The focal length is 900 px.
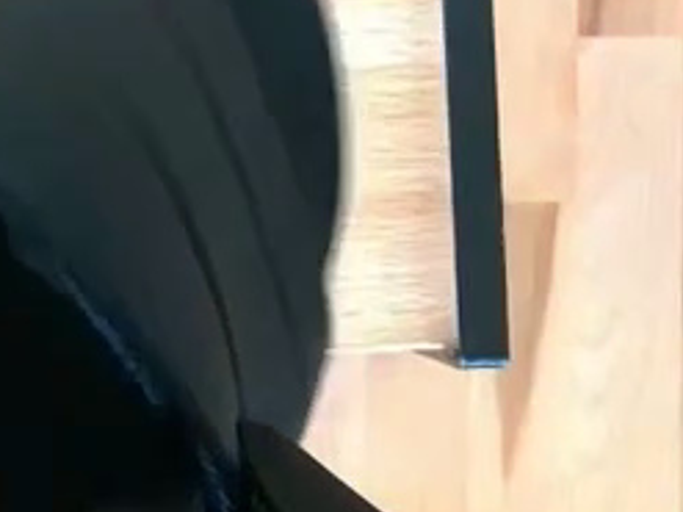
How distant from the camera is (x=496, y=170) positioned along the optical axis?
0.921 ft

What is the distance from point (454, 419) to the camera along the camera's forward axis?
0.417 meters

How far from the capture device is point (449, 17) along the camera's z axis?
28.2cm

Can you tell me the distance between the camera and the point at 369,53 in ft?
0.917

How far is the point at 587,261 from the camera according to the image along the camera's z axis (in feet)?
1.419

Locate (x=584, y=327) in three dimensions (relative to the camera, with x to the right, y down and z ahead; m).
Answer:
(0.105, 0.033, 0.430)

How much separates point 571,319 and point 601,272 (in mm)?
25

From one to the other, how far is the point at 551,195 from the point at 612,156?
0.032 m

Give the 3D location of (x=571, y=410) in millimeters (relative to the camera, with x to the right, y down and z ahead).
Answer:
(99, 70, 425)

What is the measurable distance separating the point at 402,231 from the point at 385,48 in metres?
0.055

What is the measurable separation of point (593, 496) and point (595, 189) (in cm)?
13.7

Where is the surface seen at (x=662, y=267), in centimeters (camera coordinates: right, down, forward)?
(13.9, 0.6, 43.8)

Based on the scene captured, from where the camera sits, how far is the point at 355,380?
411 millimetres

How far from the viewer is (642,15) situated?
1.469 feet

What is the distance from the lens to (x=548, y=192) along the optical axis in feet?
1.421

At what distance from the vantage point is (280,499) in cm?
8.1

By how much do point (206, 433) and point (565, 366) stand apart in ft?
1.156

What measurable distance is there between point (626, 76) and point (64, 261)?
0.397 meters
